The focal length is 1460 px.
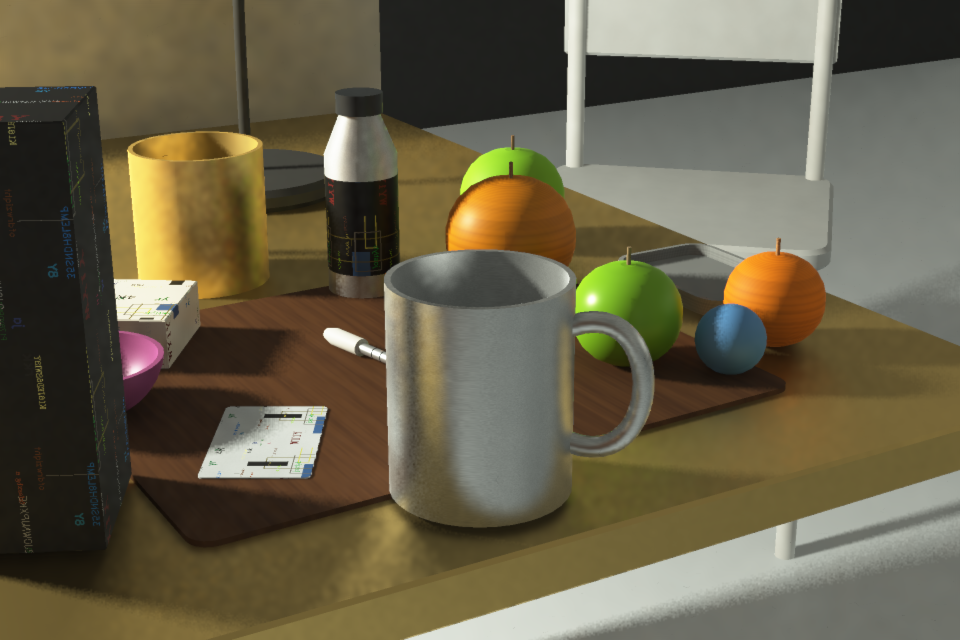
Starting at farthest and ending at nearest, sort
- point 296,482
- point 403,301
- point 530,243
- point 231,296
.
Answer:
point 231,296 → point 530,243 → point 296,482 → point 403,301

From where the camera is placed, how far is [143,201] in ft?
3.092

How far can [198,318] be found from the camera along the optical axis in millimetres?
889

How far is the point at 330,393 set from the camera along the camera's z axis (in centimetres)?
79.4

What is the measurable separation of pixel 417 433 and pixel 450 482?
26 mm

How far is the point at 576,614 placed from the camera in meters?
1.936

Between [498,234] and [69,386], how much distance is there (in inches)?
14.02

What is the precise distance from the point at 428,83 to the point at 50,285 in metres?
4.200

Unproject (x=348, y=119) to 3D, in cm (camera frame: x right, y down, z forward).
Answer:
(-8.3, -12.6, 91.6)

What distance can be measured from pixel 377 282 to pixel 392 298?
1.011 ft

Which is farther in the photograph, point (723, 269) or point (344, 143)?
point (723, 269)

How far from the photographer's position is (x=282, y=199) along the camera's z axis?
1145mm

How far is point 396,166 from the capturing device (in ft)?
3.064

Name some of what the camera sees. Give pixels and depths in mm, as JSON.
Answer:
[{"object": "mug", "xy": [492, 385], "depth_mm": 625}, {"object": "ball", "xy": [730, 339], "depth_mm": 795}]

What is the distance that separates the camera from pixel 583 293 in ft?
2.671

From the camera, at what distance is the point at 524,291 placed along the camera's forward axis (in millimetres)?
692

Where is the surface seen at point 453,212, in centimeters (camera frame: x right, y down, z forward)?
(-1.7, -6.8, 92.5)

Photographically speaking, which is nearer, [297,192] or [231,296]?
[231,296]
